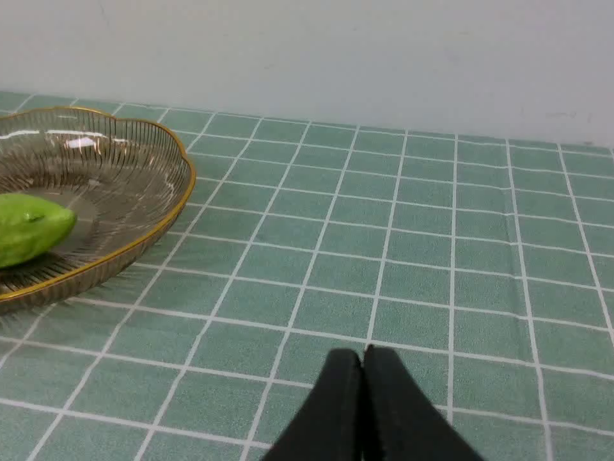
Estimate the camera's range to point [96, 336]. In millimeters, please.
357mm.
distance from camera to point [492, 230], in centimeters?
44.5cm.
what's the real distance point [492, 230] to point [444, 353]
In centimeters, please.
14.2cm.
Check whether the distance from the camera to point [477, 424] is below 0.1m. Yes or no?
No.
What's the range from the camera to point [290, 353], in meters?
0.342m.
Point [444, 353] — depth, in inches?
13.4in.
